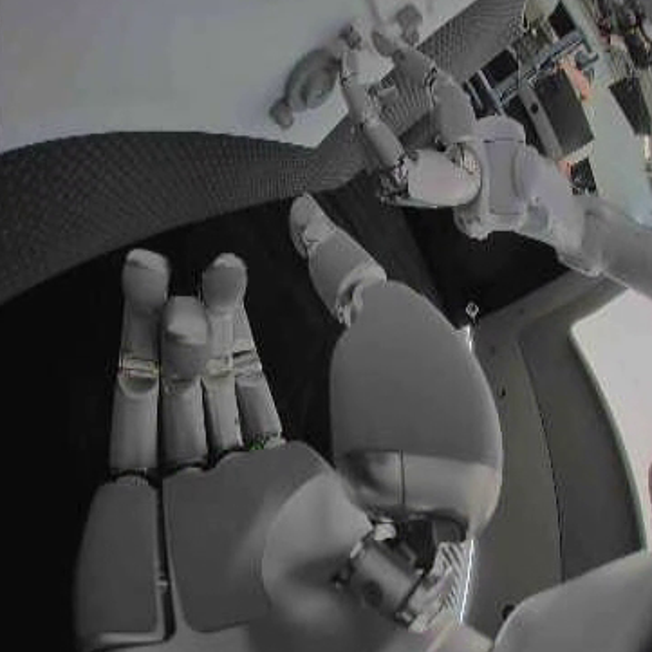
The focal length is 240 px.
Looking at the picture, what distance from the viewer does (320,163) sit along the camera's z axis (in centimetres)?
44.9

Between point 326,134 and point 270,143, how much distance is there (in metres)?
0.12

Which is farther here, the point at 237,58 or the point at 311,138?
the point at 311,138

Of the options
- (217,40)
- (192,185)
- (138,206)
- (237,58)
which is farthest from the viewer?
(192,185)

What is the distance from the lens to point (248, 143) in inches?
9.01

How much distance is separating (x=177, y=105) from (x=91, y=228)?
0.12 metres

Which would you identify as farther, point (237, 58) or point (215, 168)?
point (215, 168)

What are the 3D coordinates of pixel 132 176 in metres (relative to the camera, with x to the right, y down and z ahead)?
(-0.157, -0.099, 0.141)

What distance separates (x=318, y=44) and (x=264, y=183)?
0.23 m

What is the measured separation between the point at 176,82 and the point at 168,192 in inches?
4.67

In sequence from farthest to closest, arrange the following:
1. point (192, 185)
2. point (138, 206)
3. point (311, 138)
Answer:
1. point (311, 138)
2. point (192, 185)
3. point (138, 206)

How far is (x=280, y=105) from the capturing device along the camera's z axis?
0.634 feet

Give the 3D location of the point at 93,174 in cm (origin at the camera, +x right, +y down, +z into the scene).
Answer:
(-16.5, -8.7, 10.6)

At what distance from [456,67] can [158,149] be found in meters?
0.58

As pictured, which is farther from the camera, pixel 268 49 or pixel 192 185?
pixel 192 185

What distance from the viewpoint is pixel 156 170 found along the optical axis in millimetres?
159

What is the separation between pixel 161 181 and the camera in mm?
176

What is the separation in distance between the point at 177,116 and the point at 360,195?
1871 millimetres

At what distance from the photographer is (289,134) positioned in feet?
0.87

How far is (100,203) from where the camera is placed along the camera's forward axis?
0.13m

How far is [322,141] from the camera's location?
0.36 metres

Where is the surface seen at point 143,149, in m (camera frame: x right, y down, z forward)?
(-0.136, -0.109, 0.129)

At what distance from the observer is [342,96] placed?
256mm
